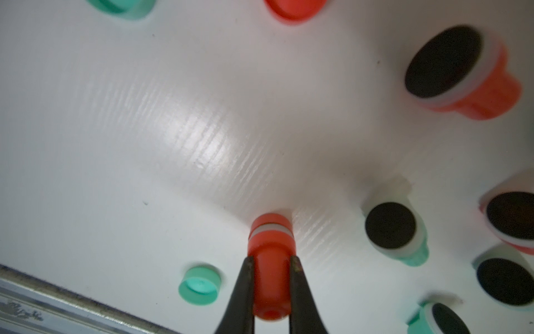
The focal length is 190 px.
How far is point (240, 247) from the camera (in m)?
0.120
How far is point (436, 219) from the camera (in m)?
0.114
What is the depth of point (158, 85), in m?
0.084
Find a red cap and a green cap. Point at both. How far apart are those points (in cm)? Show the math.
Red cap: at (271, 242), depth ≈ 9.0 cm
Green cap: at (199, 288), depth ≈ 13.0 cm
Offset in the image plane ≈ 6.8 cm
Depth offset = 13.0 - 9.0 = 4.0 cm
Total distance = √(offset in the image plane² + depth offset²) = √(6.8² + 4.0²) = 7.9 cm
